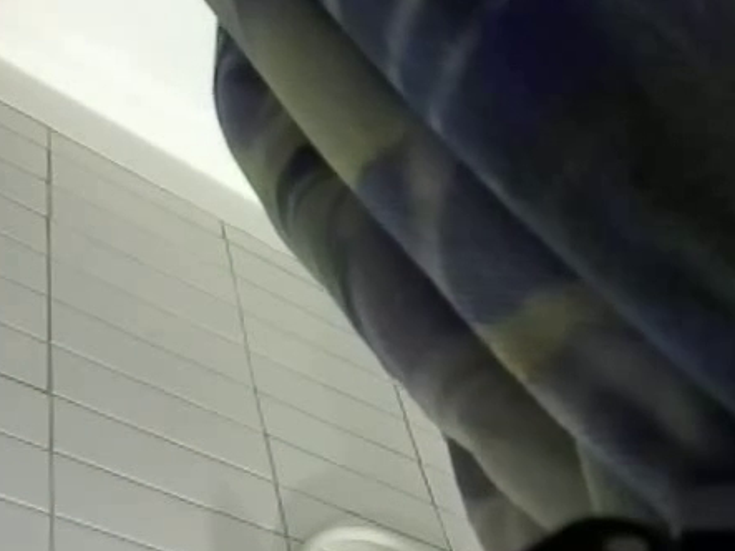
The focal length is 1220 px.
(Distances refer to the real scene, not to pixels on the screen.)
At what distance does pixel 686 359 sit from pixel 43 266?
1.191 m

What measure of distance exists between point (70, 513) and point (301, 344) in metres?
0.548

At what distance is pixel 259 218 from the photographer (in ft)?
5.536

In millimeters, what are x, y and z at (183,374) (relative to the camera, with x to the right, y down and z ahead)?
(-180, 101, 1287)

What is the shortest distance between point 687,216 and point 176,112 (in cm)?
150.2

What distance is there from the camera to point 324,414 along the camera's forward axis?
1421 mm

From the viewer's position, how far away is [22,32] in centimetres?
151.5

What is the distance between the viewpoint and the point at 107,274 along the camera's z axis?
4.408 feet

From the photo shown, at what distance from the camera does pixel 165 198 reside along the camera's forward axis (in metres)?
1.589

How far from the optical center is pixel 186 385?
1275mm

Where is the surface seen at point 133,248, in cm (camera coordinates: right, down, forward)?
(-25.0, -2.8, 142.8)

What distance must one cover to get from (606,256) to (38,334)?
3.562 feet

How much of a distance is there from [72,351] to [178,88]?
0.499 m

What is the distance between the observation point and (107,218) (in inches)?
56.86

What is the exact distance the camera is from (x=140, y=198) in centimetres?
153.9

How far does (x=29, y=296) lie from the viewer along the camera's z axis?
1.218m

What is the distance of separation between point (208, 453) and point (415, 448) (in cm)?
37.6

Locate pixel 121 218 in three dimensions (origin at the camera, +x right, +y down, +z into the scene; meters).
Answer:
(-0.269, -0.063, 1.468)
